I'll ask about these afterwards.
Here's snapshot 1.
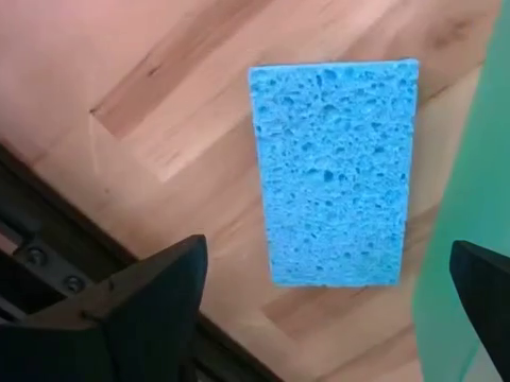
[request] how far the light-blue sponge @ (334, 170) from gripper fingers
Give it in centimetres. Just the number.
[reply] 4.3
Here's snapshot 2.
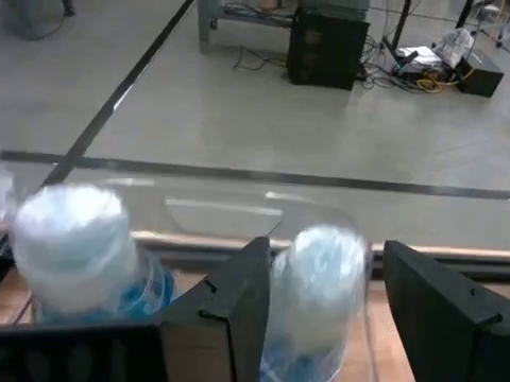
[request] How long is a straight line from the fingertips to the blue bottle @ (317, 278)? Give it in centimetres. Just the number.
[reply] 1.0
